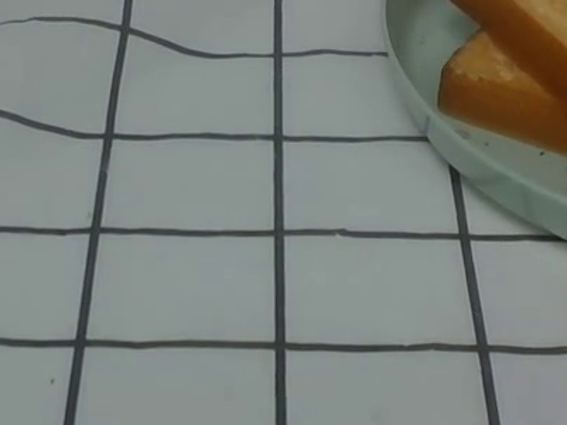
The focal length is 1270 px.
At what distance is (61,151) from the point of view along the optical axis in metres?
0.348

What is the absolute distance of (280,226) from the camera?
0.332 m

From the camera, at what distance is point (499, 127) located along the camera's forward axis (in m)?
0.359

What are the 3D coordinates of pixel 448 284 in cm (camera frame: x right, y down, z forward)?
(4.1, 1.8, 32.0)

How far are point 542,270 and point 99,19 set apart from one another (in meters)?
0.159

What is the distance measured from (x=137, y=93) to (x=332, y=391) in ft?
0.394

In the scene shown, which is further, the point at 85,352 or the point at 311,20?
the point at 311,20

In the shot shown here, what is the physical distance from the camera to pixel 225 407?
287mm

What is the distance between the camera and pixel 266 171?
13.71 inches

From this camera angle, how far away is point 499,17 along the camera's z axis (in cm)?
35.9

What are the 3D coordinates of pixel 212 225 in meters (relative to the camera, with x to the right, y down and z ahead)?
(-0.018, 0.003, 0.331)

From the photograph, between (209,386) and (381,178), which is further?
(381,178)

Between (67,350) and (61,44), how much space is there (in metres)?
0.120

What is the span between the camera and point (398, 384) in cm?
29.6

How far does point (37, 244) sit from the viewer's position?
0.321m

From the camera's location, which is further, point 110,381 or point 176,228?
point 176,228

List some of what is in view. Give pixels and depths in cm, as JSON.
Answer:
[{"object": "pale green plate", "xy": [546, 198], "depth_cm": 32.3}]

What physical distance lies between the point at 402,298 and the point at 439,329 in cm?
1.3
